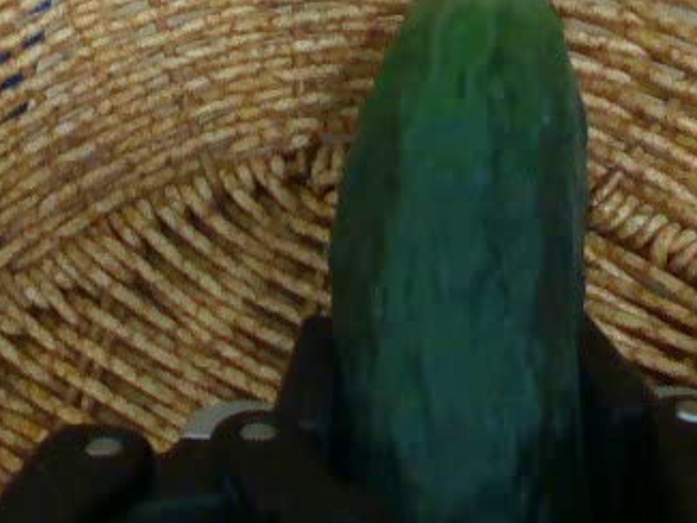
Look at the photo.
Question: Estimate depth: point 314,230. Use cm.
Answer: 23 centimetres

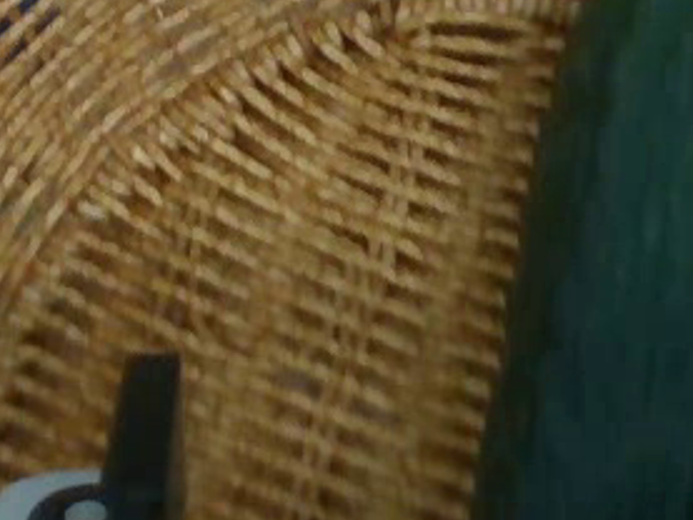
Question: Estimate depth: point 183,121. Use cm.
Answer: 28 centimetres

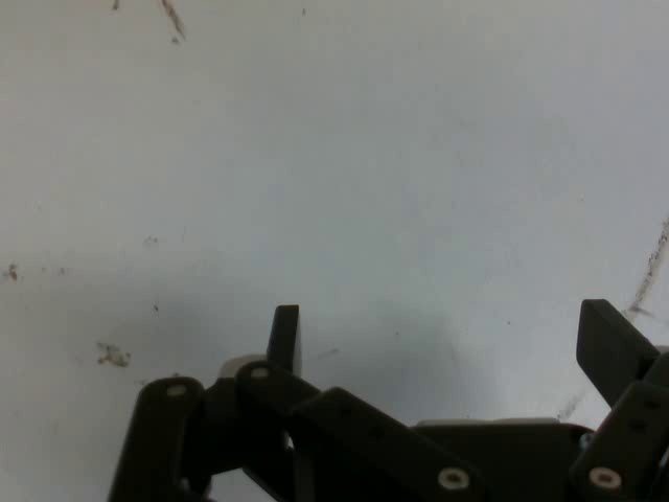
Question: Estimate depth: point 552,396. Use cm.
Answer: 30 centimetres

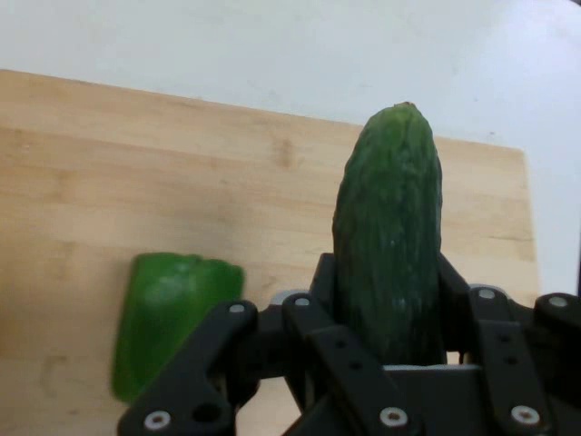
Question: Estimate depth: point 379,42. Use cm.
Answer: 47 centimetres

